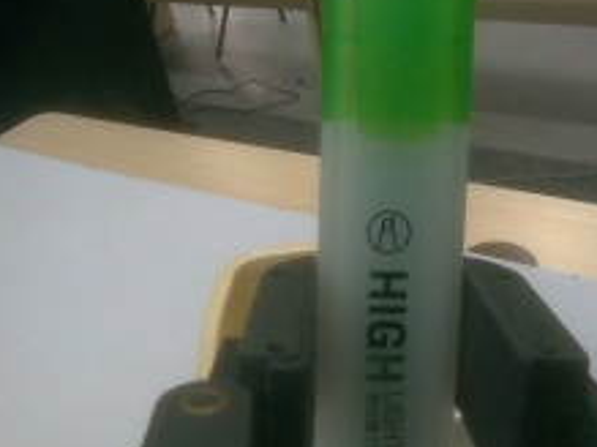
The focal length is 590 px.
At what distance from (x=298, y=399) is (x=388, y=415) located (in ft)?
0.080

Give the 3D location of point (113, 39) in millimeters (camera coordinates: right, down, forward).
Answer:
(-402, -399, 1344)

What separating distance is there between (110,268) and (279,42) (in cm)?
220.0

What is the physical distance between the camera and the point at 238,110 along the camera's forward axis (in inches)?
80.65

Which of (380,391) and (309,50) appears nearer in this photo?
(380,391)

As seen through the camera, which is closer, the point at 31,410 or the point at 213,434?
the point at 213,434

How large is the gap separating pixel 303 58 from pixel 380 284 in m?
2.324

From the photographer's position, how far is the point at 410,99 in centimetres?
8.4

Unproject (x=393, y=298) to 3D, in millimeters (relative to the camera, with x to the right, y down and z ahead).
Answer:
(14, 11, 88)

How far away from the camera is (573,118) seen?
5.729 feet

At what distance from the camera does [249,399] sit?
7.0cm

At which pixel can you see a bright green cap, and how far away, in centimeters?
(399, 28), 8.3 centimeters

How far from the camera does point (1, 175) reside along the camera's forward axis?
53.0 centimetres

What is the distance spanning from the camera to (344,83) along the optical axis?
0.280 feet

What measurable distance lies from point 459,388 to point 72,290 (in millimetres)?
351

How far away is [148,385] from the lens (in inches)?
12.71

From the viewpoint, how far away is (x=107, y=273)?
15.92 inches
